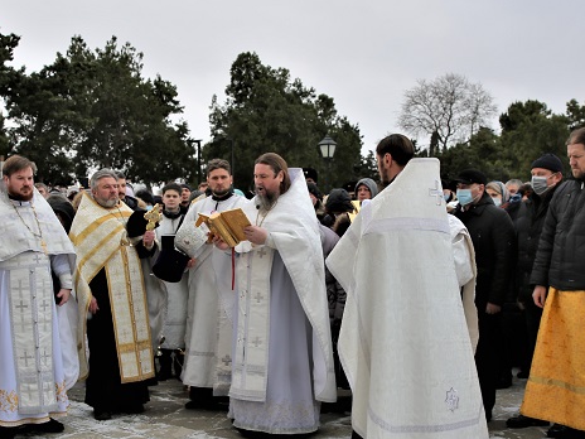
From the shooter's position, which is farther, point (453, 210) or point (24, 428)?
point (453, 210)

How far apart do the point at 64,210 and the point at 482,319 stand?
184 inches

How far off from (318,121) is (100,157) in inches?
476

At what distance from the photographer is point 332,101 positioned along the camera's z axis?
216 ft

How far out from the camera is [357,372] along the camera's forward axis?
489 cm

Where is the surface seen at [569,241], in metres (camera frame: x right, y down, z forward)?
(1.88, 0.15, 5.74)

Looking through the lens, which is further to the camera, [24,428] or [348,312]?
[24,428]

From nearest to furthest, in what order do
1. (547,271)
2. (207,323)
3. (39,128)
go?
(547,271) < (207,323) < (39,128)

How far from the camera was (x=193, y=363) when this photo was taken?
724cm

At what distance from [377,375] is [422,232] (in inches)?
33.7

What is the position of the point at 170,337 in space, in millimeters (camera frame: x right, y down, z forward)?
(-1174, 1137, 7891)

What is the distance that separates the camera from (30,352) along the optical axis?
20.6 feet

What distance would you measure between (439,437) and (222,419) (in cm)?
271

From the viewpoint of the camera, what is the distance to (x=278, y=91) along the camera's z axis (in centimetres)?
4358

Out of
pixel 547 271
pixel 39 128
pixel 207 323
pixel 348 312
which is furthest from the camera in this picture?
pixel 39 128

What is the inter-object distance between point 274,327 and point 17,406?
6.77ft

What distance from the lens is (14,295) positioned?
6.30 meters

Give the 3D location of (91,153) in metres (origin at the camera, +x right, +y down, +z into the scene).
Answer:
(-10.25, -3.37, 41.91)

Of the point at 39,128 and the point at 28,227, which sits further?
the point at 39,128

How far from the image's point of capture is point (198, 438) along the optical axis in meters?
6.22

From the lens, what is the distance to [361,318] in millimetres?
4912

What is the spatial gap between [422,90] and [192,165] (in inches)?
612

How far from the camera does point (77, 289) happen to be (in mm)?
6936
